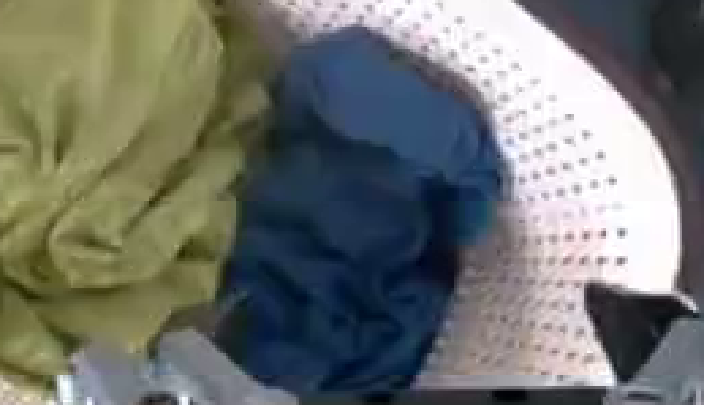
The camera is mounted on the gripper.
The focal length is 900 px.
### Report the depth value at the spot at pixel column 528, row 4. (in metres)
0.398m

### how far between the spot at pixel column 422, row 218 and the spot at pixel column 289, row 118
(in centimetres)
9.6cm

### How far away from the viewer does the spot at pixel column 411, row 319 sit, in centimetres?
51.4cm

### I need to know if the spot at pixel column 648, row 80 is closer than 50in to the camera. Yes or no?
Yes

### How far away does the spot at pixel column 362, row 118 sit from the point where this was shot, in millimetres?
494mm

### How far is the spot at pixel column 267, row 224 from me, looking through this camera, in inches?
20.0in

